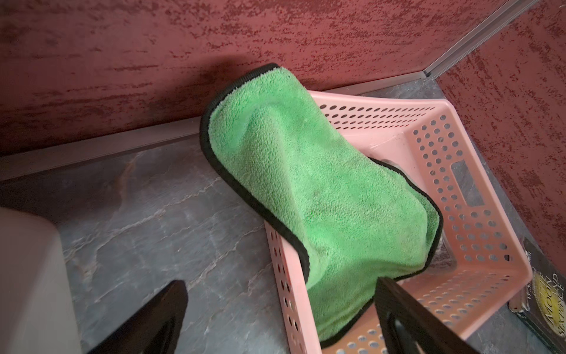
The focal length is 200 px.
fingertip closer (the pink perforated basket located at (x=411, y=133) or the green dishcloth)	green dishcloth
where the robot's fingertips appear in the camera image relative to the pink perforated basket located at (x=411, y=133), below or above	below
